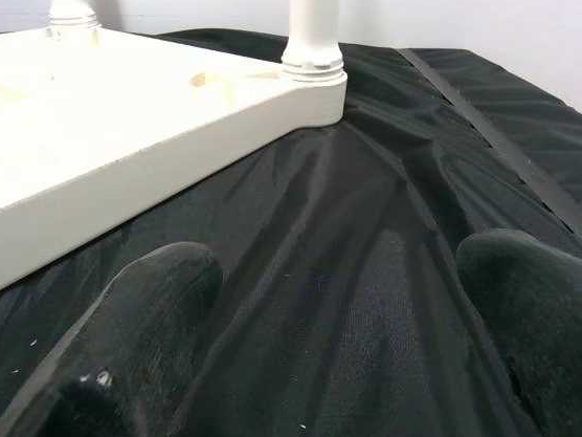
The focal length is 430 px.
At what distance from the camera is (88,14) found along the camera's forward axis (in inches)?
19.63

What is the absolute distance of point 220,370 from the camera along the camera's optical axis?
0.502ft

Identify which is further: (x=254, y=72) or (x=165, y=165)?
(x=254, y=72)

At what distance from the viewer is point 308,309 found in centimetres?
17.7

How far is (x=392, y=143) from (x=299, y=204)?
0.360 ft

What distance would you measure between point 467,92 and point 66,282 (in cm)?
37.7

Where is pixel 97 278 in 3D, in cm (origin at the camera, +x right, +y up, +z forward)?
(-9.1, -2.8, 20.2)

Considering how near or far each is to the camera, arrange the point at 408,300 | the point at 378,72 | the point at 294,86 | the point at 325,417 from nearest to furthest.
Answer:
the point at 325,417 → the point at 408,300 → the point at 294,86 → the point at 378,72

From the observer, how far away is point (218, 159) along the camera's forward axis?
27.6cm

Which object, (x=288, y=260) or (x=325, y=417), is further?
(x=288, y=260)

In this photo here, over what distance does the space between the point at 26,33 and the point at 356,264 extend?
1.493 feet

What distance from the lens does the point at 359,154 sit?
30.0 centimetres

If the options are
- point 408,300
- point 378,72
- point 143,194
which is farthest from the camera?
point 378,72

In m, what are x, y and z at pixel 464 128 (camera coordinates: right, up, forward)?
(0.138, 0.072, 0.329)

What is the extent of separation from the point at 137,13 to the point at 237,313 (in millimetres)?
457

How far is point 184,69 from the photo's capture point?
1.288ft

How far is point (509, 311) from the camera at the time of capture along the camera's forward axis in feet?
0.261

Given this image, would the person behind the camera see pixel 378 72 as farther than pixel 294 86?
Yes

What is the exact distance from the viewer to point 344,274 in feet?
0.637

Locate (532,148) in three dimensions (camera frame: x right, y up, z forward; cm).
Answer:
(17.8, 5.2, 30.1)

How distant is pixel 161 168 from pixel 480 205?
18.0cm

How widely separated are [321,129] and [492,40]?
0.981 ft

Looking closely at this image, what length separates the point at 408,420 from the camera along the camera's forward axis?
5.35 inches
